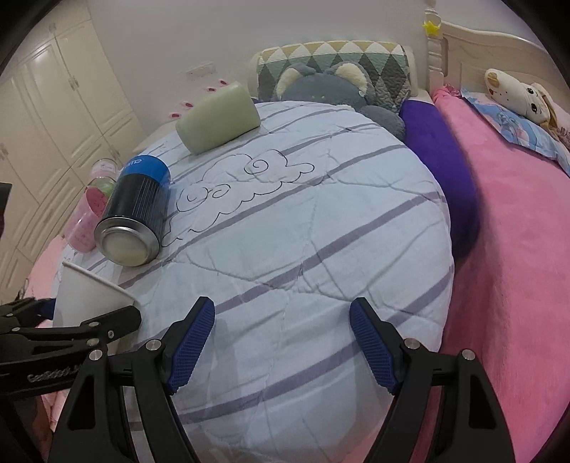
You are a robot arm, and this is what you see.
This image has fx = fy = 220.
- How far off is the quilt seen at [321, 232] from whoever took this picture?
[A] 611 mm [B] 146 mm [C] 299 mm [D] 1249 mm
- B
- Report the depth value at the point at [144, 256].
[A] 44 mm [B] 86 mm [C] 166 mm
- C
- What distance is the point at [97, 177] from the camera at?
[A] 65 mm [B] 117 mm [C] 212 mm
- C
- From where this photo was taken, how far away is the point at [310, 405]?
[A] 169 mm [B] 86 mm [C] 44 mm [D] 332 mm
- B
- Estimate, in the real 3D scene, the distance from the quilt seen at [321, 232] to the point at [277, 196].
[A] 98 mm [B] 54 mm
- B
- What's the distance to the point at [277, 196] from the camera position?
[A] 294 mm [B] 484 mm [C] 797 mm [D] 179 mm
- D
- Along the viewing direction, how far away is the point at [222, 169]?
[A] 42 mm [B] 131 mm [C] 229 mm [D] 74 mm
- C
